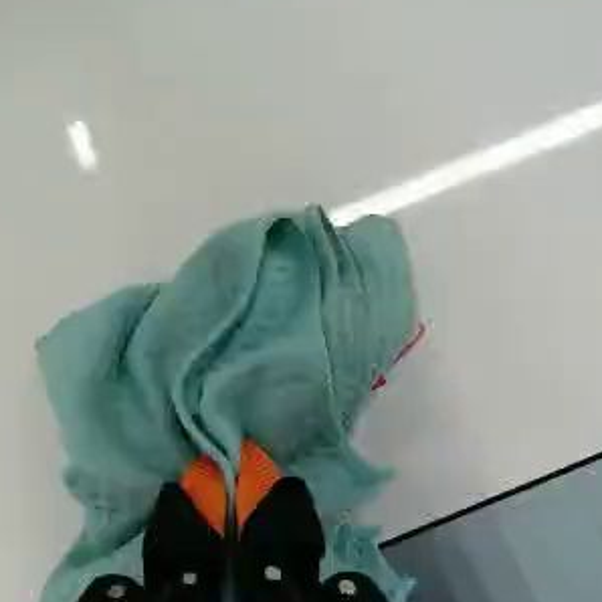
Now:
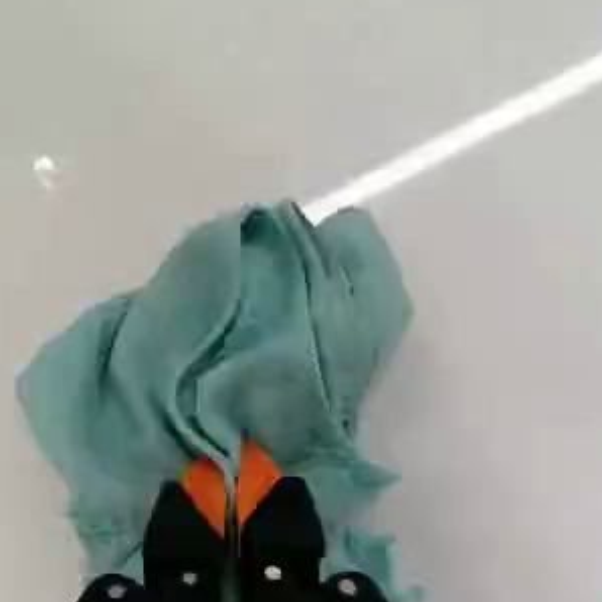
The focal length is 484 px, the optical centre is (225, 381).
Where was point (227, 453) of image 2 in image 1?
moved
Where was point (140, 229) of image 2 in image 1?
[255, 70]
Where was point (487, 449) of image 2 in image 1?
[569, 272]
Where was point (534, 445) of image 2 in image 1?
out of view
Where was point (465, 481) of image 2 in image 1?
[547, 299]
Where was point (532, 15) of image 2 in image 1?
out of view
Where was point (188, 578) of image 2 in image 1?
on the gripper
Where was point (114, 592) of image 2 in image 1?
on the gripper
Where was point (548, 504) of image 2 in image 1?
out of view
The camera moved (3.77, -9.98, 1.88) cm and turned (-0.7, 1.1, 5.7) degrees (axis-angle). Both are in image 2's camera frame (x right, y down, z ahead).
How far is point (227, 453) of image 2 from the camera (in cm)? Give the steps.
Same point in image 1: it moved, so can't triangulate
Depth by eye: about 15.2 cm
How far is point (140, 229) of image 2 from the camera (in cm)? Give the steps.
Same point in image 1: (255, 70)
Lens distortion: small
With the camera's turn undone = (255, 70) rotated by (0.7, -1.1, -5.7) degrees = (214, 61)
Shift in y = 61 - 229 = -168 px
Pixels from centre = 61 - 381 = -320 px
Depth = (focal length * move down - pixels from centre * move ahead) / shift = (484 * (-9.98) - (-320) * 1.88) / (-168) = (-4830.32 - (-601.6)) / (-168) = -4228.72 / (-168) = 25.2 cm
